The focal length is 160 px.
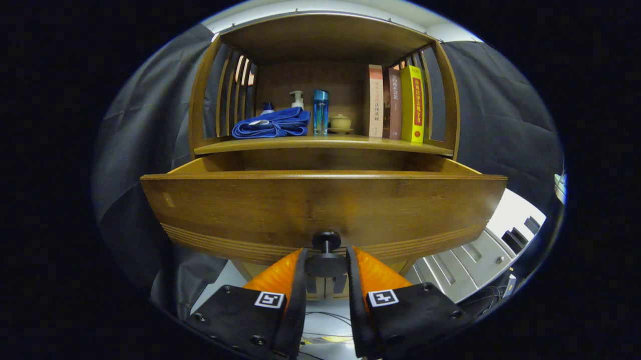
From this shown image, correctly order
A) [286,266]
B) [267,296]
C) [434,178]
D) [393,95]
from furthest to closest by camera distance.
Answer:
[393,95] → [434,178] → [286,266] → [267,296]

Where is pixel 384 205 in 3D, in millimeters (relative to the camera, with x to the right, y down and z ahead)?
(53, 20, 140)

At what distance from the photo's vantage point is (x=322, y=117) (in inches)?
19.96

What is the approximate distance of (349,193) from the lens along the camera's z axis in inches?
5.26

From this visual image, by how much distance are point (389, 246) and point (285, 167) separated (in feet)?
1.111

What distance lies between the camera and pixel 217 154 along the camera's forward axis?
296 mm

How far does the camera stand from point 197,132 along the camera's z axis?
0.236 meters

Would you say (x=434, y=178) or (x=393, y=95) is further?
(x=393, y=95)

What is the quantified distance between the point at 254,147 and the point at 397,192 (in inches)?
9.04

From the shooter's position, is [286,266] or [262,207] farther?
[262,207]

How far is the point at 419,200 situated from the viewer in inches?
5.53

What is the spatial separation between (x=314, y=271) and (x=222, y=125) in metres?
0.425

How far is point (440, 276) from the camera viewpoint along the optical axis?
1.202 feet

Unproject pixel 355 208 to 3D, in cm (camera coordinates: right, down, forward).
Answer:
(2.7, 2.2, 14.0)

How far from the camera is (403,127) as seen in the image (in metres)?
0.405

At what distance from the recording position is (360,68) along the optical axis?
466 mm

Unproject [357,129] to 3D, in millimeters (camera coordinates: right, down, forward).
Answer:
(123, -248, 574)

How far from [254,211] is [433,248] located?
0.219 m

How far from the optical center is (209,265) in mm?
666

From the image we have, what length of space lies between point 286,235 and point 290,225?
0.60 inches

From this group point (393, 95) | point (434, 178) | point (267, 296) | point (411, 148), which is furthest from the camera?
point (393, 95)

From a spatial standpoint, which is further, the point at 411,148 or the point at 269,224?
the point at 411,148

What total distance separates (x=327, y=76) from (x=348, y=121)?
0.244 metres
